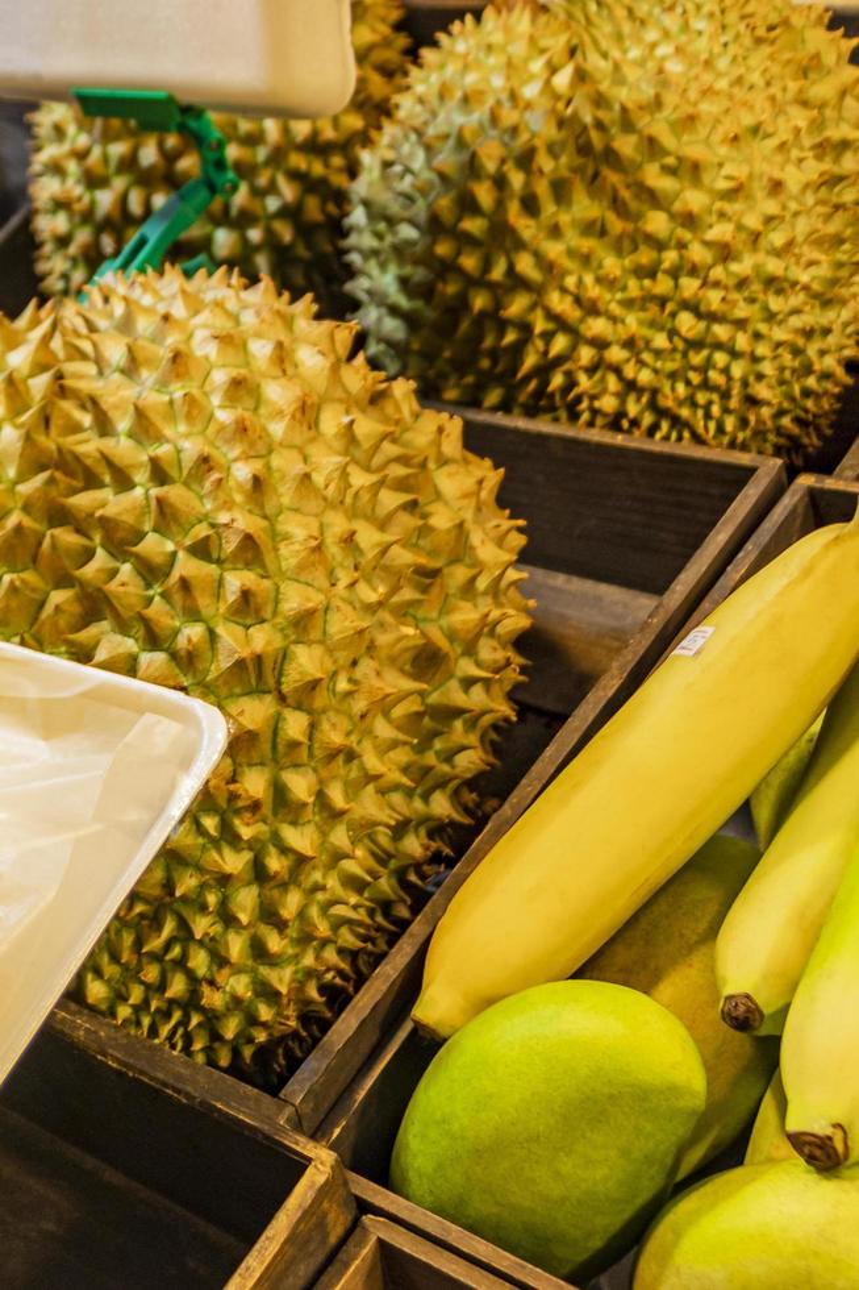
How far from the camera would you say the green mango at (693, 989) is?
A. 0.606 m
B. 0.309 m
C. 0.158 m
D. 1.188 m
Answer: A.
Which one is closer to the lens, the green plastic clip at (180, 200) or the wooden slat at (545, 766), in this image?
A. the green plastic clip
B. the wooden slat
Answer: B.
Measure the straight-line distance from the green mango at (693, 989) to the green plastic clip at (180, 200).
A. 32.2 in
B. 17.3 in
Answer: B.
